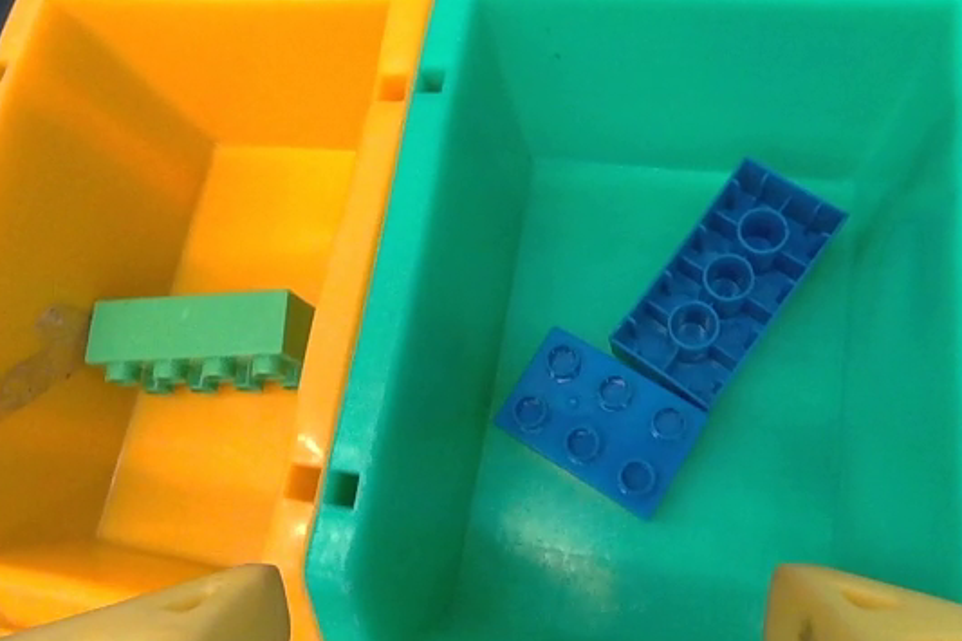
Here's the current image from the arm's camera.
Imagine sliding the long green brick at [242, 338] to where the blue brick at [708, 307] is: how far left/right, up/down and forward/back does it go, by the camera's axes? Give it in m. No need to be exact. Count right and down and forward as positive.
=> [0.13, -0.01, -0.02]
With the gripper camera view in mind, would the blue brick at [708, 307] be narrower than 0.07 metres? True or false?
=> True
